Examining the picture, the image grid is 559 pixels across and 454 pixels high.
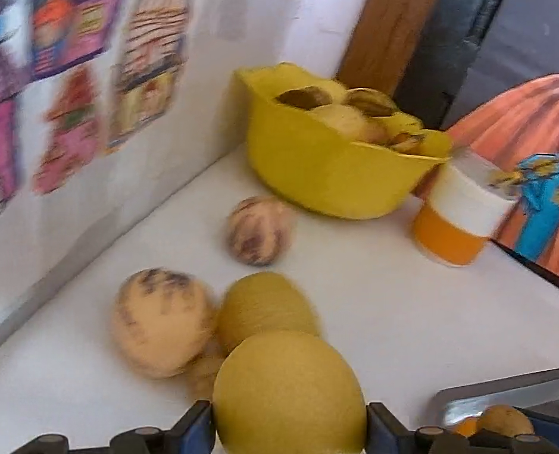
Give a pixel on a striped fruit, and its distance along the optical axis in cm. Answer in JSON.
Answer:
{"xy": [162, 322], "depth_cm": 19.5}

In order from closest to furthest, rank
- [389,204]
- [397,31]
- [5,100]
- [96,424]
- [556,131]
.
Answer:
[5,100]
[96,424]
[389,204]
[397,31]
[556,131]

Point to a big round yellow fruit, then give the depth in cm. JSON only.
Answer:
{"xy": [289, 412], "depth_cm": 12.0}

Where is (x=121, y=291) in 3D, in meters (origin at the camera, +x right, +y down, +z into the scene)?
(-0.080, 0.031, 0.211)

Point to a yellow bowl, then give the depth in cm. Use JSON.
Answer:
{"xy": [333, 172], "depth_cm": 36.4}

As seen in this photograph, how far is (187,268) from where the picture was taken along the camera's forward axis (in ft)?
0.96

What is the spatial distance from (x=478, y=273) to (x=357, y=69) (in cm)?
27.2

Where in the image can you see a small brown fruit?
[203,373]

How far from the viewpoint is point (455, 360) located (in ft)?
1.00

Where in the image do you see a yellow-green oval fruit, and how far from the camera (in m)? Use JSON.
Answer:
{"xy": [266, 304], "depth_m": 0.216}

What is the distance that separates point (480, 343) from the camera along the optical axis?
0.34 metres

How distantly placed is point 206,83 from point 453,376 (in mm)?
289

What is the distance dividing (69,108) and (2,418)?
140mm

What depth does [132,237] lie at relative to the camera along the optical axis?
0.982 feet

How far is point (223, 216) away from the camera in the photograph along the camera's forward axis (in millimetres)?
363

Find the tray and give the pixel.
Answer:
[512,394]

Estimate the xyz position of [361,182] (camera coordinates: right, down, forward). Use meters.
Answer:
(0.068, -0.038, 0.368)

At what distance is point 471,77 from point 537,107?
0.426 ft

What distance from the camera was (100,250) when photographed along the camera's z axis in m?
0.27

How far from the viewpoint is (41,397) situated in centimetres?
17.3

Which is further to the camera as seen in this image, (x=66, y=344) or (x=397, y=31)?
(x=397, y=31)

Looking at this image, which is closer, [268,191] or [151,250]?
[151,250]

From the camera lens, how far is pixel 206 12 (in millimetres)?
273
